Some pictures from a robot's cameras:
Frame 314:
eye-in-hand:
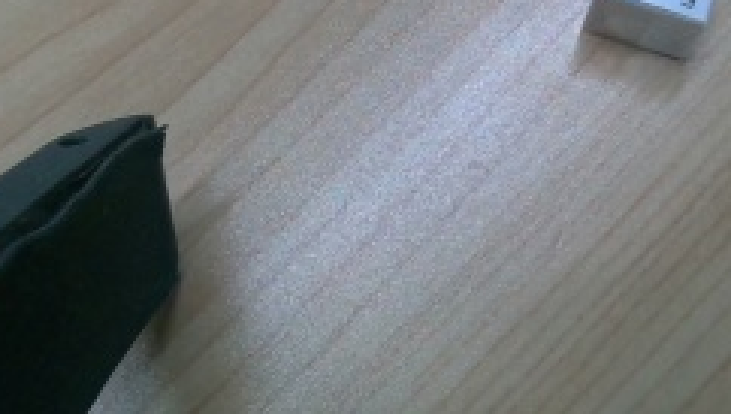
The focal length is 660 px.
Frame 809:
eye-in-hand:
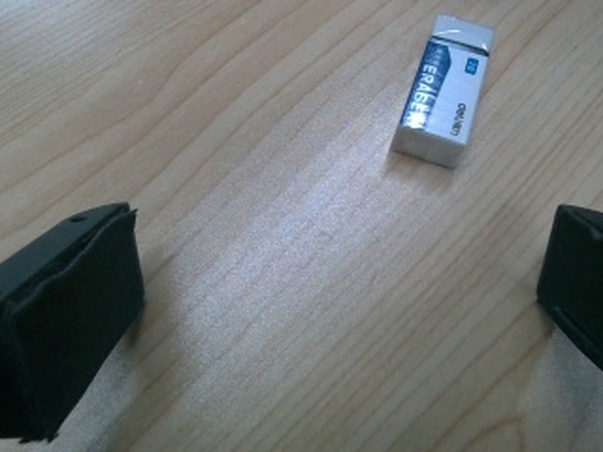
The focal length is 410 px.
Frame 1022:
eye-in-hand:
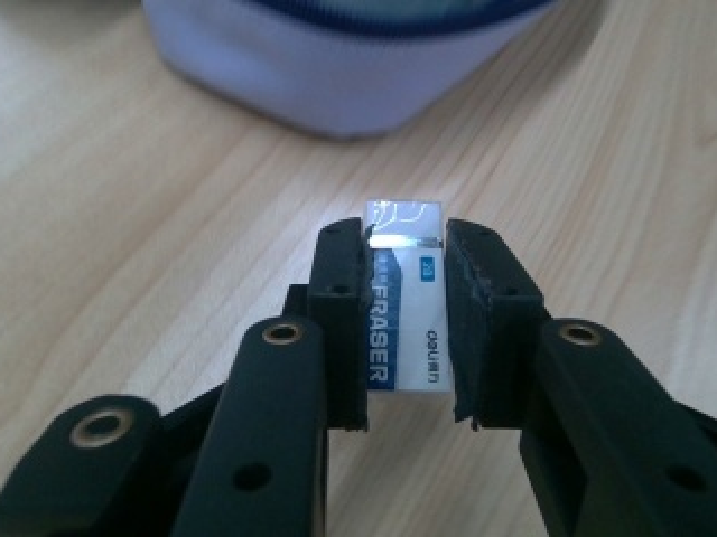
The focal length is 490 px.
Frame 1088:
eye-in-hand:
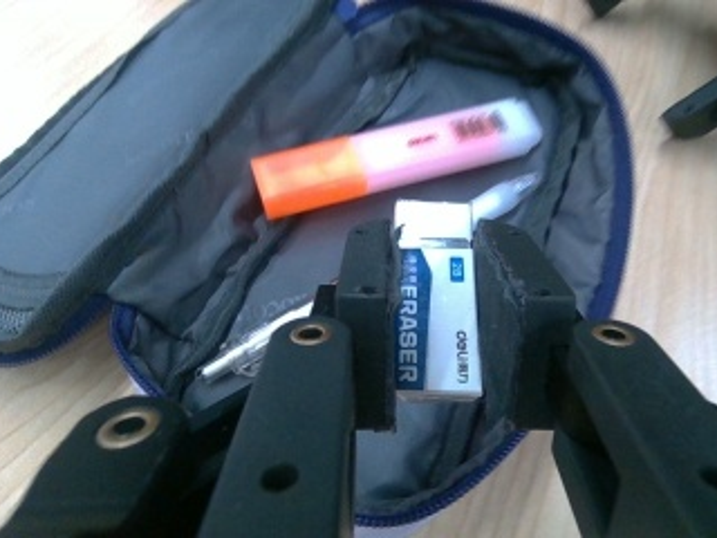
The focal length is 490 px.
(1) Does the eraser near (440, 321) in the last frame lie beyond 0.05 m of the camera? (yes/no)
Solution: yes
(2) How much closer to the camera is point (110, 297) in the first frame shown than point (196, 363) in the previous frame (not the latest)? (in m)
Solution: 0.047 m
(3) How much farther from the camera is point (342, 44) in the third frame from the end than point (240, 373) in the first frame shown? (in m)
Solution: 0.031 m
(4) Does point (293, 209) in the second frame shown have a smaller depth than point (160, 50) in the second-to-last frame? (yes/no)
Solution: yes
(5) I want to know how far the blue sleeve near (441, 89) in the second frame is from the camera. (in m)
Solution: 0.104 m
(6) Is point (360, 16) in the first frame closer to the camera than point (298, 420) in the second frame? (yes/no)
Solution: no
